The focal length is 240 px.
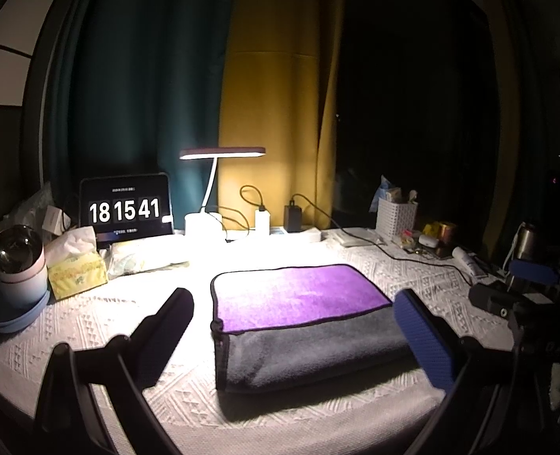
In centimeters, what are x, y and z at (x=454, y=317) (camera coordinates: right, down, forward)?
(30.5, 16.2, 32.3)

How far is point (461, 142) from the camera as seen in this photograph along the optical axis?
0.799 meters

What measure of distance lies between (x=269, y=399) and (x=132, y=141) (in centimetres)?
63.5

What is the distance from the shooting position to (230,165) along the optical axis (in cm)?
60.6

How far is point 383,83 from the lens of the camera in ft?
2.087

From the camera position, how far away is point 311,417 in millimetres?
191

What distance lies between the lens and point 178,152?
553mm

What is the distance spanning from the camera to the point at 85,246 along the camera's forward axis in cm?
34.0

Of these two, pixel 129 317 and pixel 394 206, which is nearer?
pixel 129 317

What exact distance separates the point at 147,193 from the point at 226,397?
1.652 ft

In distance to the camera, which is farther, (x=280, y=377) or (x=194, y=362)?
(x=194, y=362)

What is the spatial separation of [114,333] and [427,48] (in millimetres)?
1259

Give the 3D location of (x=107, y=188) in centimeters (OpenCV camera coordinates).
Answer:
(-43.0, -9.3, 48.1)

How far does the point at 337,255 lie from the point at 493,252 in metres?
0.960

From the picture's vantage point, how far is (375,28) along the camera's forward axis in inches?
22.58

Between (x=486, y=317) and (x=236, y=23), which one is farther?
(x=236, y=23)

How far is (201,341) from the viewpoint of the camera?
29.0cm
